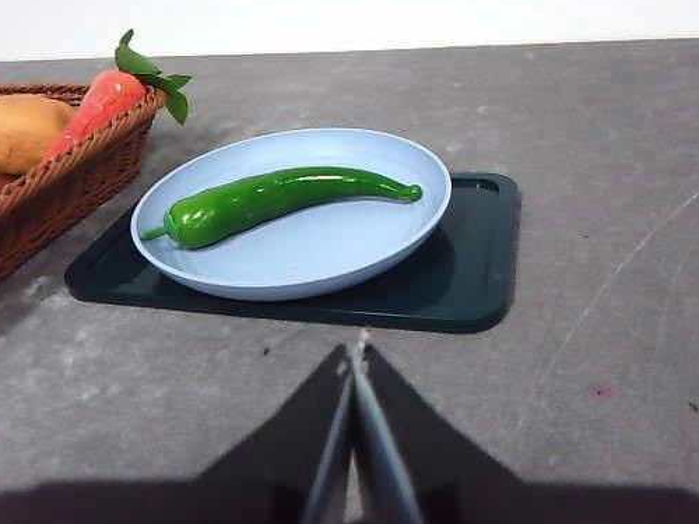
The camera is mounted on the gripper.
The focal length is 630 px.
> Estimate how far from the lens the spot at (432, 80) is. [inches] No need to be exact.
25 inches
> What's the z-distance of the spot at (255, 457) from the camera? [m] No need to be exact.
0.09 meters
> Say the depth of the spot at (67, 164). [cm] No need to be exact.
40 centimeters
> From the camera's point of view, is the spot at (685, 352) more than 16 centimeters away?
yes
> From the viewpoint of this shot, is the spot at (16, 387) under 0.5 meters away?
yes
